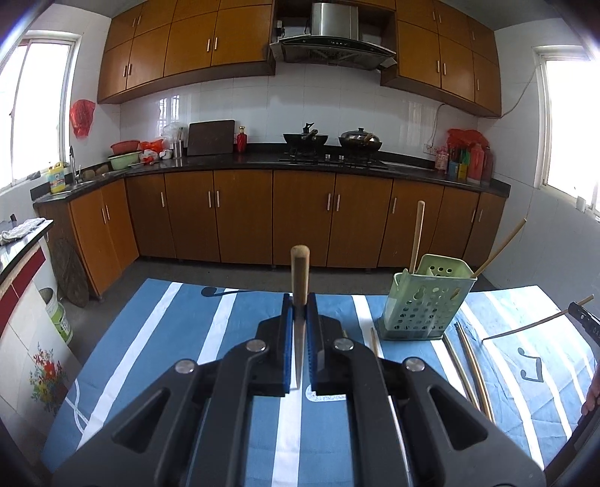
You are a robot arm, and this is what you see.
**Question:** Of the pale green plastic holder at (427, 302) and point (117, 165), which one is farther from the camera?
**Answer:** point (117, 165)

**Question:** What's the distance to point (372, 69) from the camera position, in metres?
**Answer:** 1.387

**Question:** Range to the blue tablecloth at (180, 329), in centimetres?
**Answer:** 33.7

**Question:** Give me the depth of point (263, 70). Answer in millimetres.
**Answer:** 1324

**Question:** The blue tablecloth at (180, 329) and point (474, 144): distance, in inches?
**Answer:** 86.0

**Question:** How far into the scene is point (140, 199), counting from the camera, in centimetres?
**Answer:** 135.1

